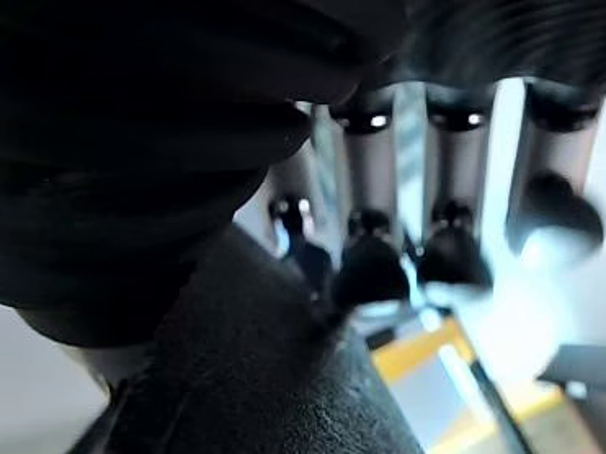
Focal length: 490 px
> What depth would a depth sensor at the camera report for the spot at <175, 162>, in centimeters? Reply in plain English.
The distance from the camera to the spot at <175, 162> is 6.3 cm.
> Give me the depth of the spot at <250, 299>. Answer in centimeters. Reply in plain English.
Seen from the camera, the spot at <250, 299> lies at a depth of 9.0 cm.
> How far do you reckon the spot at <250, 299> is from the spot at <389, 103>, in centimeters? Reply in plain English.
The actual distance between the spot at <250, 299> and the spot at <389, 103> is close to 5.3 cm.
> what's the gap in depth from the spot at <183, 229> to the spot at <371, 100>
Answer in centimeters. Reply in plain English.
Compared with the spot at <183, 229>, the spot at <371, 100> is farther from the lens by 3.1 cm.
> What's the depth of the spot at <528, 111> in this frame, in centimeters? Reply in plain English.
The spot at <528, 111> sits 10.4 cm from the camera.
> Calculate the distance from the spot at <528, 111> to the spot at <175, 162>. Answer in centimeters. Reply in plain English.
The distance from the spot at <528, 111> to the spot at <175, 162> is 7.7 cm.
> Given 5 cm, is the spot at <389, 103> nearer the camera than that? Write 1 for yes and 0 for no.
0
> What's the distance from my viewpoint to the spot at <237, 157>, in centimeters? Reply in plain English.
In this image, the depth of the spot at <237, 157> is roughly 6.8 cm.
